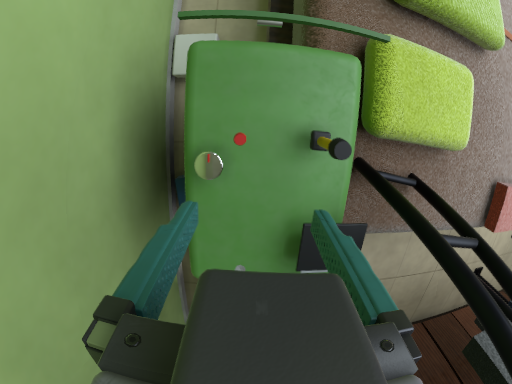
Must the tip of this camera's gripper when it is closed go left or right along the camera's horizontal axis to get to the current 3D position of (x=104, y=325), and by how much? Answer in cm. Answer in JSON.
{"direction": "left", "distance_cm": 4.7}

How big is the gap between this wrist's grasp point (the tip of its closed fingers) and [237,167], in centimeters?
36.3

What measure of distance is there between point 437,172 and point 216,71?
90.4 cm

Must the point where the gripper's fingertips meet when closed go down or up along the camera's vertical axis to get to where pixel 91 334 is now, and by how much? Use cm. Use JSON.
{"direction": "down", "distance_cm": 2.6}

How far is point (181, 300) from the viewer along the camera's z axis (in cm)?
151.7

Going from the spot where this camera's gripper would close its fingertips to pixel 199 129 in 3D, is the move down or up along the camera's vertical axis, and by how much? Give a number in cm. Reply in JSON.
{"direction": "up", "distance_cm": 15.0}

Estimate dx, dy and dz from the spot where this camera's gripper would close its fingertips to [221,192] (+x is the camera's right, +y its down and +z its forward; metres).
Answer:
(-0.077, -0.016, 0.371)

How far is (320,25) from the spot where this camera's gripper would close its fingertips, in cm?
34.1

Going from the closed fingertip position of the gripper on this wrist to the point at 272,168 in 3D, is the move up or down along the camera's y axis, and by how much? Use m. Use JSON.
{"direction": "up", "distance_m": 0.069}

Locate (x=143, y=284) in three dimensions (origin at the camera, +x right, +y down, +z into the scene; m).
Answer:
(-0.043, 0.035, 0.081)

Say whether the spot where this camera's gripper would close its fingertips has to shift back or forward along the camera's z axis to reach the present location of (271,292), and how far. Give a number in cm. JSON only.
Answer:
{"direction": "back", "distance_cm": 12.5}

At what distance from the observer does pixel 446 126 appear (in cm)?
60.2

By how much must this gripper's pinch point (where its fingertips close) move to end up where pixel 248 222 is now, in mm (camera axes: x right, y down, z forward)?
(-17, 54, 397)

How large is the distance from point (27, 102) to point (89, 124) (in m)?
0.23

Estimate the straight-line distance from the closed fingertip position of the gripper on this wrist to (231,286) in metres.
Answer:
0.12

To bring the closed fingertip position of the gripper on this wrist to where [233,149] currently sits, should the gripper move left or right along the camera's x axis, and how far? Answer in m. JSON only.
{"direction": "left", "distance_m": 0.048}

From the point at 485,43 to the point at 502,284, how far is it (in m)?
0.92

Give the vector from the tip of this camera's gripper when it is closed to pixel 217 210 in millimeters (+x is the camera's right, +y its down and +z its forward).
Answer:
(-89, 25, 384)

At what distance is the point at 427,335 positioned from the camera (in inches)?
62.08

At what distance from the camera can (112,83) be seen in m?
0.58
